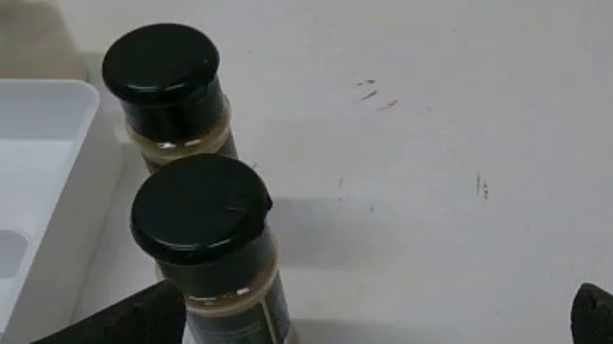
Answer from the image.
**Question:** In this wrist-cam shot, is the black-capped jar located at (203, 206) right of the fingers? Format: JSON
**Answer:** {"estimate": false}

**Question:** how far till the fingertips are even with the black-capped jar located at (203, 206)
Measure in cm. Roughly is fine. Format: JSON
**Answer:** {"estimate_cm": 4}

